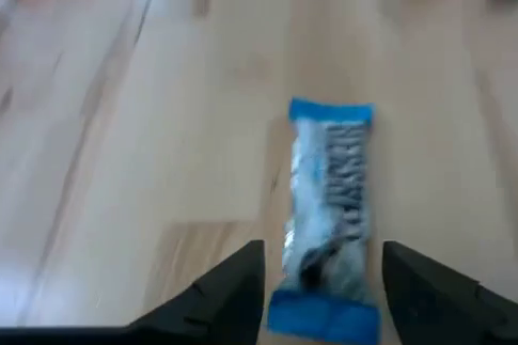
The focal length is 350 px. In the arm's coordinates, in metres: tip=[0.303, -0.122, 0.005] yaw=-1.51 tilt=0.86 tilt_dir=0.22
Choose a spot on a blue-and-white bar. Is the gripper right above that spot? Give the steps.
Blue-and-white bar: at (329, 208)
Where the gripper would land: (325, 255)
Offset right in the image ≈ 0.002 m
Offset up in the image ≈ 0.017 m
Image right, in the arm's axes = (cos(yaw), sin(yaw)) = (cos(-1.51), sin(-1.51)) = (0.061, -0.998)
Image up, in the arm's axes = (-sin(yaw), cos(yaw)) = (0.998, 0.061)
Move = offset right * image right + offset up * image up = 0.002 * (0.061, -0.998) + 0.017 * (0.998, 0.061) = (0.017, -0.001) m
Target = tip + move = (0.303, -0.122) + (0.017, -0.001) = (0.320, -0.123) m
Length of the move = sqrt(0.017^2 + (-0.001)^2) = 0.017 m
Lined up (within 0.02 m)? 0.017 < 0.02, so yes
